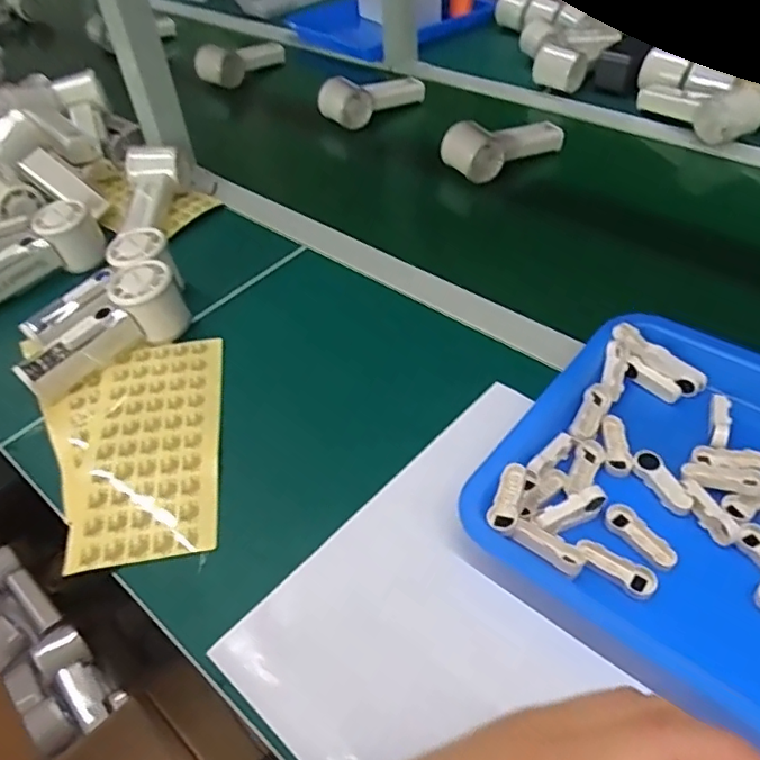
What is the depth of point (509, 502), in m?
0.410
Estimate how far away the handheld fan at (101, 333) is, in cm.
55.1
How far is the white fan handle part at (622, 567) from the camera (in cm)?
39.7
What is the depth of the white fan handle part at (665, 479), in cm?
43.5
